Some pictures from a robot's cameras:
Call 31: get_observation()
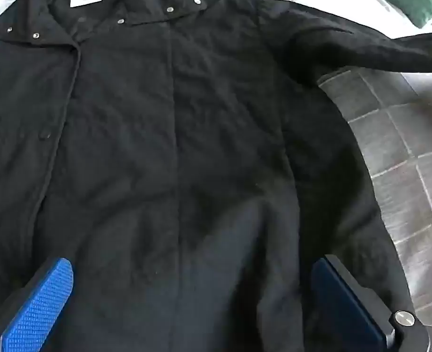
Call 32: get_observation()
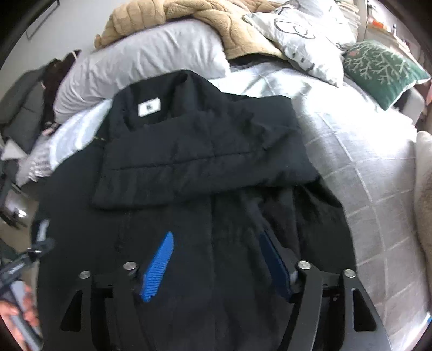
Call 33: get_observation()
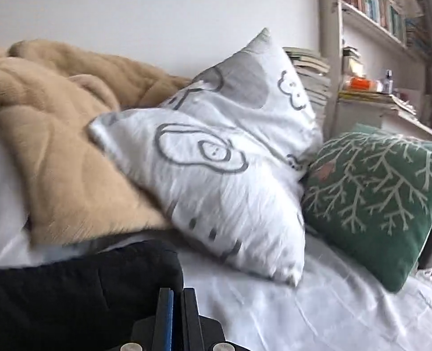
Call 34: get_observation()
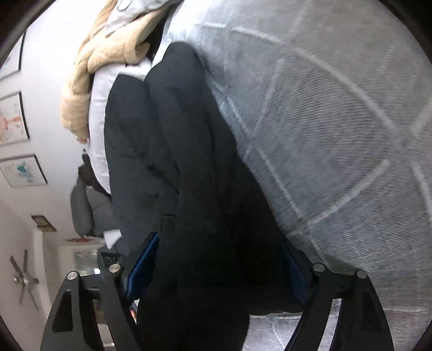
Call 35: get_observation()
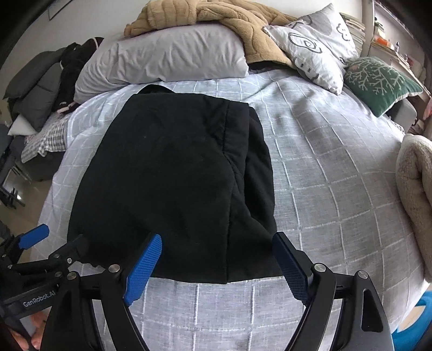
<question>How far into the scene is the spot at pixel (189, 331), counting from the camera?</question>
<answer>roughly 149 mm</answer>
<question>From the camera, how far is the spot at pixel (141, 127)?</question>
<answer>roughly 214 mm</answer>
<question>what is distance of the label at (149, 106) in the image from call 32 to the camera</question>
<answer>roughly 344 mm</answer>
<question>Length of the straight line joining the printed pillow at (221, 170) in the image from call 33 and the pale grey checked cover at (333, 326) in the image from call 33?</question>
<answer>roughly 239 mm</answer>
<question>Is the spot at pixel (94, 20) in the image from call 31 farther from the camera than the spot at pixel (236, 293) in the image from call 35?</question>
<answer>yes</answer>
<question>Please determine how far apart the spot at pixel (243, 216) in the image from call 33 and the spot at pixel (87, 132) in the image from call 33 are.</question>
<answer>roughly 234 mm</answer>
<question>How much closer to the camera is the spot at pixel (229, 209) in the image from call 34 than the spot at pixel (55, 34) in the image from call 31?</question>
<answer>217 mm</answer>
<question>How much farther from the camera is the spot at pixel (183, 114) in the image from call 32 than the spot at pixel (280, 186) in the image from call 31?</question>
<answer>65 mm</answer>
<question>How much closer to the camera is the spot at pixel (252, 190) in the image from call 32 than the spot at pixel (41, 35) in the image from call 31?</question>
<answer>122 mm</answer>
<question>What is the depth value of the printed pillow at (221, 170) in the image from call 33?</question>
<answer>roughly 364 mm</answer>
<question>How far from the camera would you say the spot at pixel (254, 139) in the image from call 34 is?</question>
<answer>roughly 119 mm</answer>
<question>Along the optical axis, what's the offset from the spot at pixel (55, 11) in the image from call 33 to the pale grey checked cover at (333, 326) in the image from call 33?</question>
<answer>roughly -384 mm</answer>
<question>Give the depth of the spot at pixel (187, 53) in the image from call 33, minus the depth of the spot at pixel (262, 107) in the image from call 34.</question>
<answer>747 mm</answer>
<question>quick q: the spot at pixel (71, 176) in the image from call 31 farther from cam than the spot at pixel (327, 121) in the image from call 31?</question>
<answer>no</answer>
